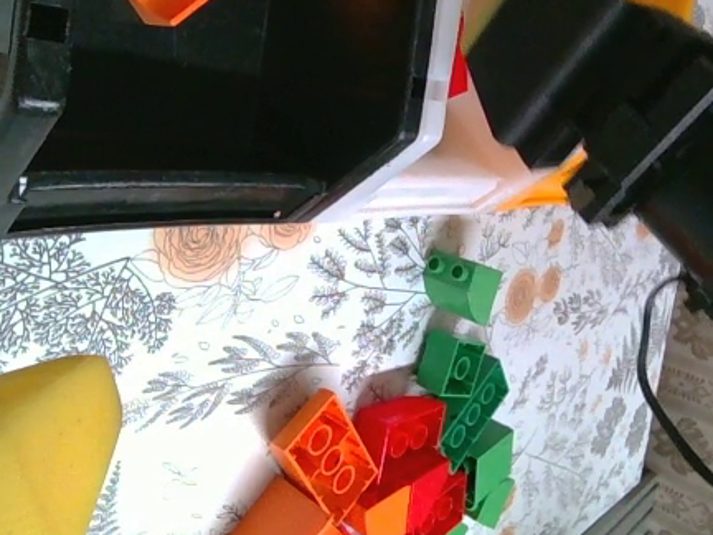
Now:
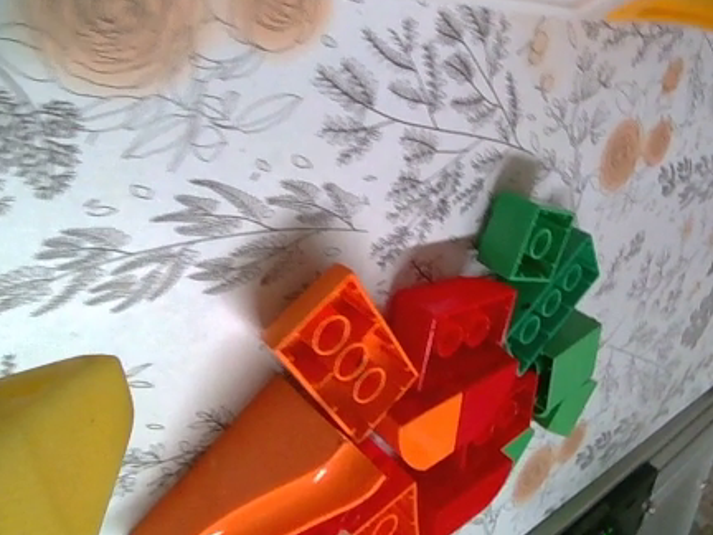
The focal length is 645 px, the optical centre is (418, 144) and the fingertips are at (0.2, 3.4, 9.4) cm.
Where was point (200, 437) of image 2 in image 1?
[223, 526]
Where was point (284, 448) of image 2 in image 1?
[281, 531]
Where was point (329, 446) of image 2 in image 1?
[316, 527]
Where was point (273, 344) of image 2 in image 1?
[282, 446]
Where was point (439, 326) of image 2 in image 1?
[391, 433]
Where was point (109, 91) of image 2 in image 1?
[192, 284]
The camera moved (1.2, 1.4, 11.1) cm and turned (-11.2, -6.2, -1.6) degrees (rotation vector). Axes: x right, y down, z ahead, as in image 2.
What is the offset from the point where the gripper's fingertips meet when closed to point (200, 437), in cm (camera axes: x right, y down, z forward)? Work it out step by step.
Same point in image 1: (223, 526)
Lens distortion: small
With the camera's turn undone = (223, 526) rotated by (11.2, 6.2, 1.6) degrees = (303, 361)
Shift in x = 303 - 200 = 103 px
Pixels from centre = 303 - 418 = -115 px
Depth = (focal length * move right - pixels from centre * move ahead) / shift = (645 * 1.2 - (-115) * 11.1) / 103 = (774 - (-1276.5)) / 103 = 2050.5 / 103 = 19.9 cm
Right of the camera = (x - centre x) * depth / focal length = (200 - 418) * 19.9 / 645 = -6.7 cm
Down from the camera = (y - centre y) * depth / focal length = (437 - 144) * 19.9 / 645 = 9.0 cm
From the fingertips = (right, down, depth) - fingertips = (-6.7, 9.0, 19.9) - (0.2, 3.4, 9.4) = (-6.9, 5.6, 10.5) cm
Between the fingers? no
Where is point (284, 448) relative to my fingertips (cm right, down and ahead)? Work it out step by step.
Same point in image 1: (281, 531)
Lens distortion: small
With the camera's turn undone = (281, 531) rotated by (11.2, 6.2, 1.6) degrees = (354, 368)
Shift in y = 368 - 448 = -80 px
Pixels from centre = 368 - 144 = 224 px
Depth = (focal length * move down - pixels from centre * move ahead) / shift = (645 * 1.4 - 224 * 11.1) / (-80) = (903 - 2486.4) / (-80) = -1583.4 / (-80) = 19.8 cm
Right of the camera = (x - centre x) * depth / focal length = (284 - 418) * 19.8 / 645 = -4.1 cm
Down from the camera = (y - centre y) * depth / focal length = (448 - 144) * 19.8 / 645 = 9.3 cm
From the fingertips = (right, down, depth) - fingertips = (-4.1, 9.3, 19.8) - (0.2, 3.4, 9.4) = (-4.3, 5.9, 10.4) cm
Between the fingers? no
